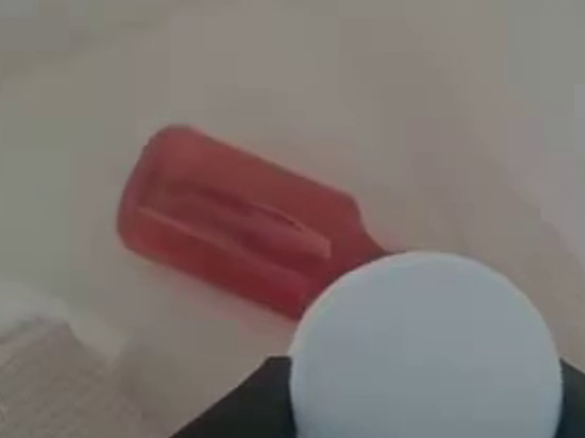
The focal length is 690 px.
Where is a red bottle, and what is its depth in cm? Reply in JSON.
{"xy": [224, 217], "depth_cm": 21.2}
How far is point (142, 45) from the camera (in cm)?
23.0
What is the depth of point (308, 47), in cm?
23.2
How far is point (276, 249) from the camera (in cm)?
21.3
